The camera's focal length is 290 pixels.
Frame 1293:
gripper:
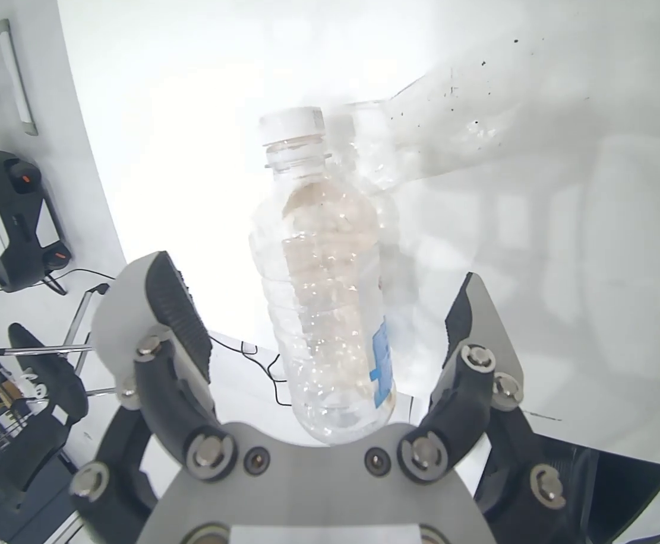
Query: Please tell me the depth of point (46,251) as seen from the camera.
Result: 1334mm
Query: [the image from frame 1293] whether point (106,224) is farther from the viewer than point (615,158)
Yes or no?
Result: yes
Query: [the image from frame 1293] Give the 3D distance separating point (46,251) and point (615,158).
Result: 1999mm
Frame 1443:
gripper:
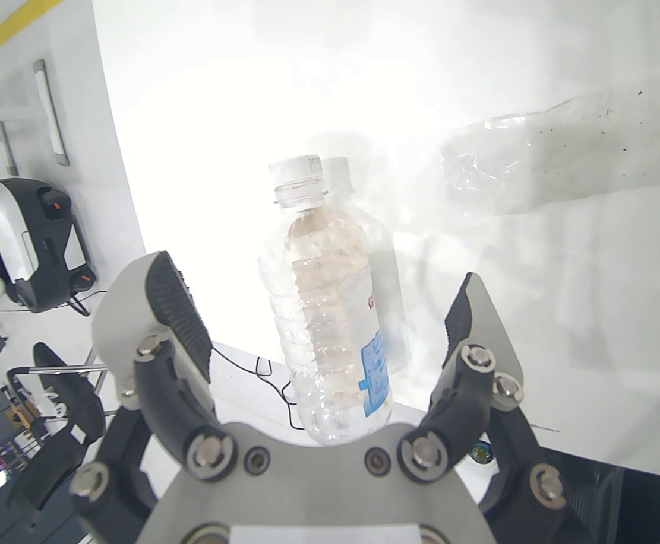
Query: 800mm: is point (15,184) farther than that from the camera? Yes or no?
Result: yes
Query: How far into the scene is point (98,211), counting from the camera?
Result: 1302mm
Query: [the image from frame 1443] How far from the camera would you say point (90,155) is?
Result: 1177mm
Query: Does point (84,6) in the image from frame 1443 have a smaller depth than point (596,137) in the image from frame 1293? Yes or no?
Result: no
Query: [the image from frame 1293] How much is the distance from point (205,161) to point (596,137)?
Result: 217mm
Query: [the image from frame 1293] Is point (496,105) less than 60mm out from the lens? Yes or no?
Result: no
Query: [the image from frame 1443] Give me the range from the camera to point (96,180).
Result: 1221mm
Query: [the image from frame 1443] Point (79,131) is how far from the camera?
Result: 1145mm
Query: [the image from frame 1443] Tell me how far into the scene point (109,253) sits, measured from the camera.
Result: 1391mm
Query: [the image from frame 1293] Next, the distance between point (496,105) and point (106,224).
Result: 1572mm
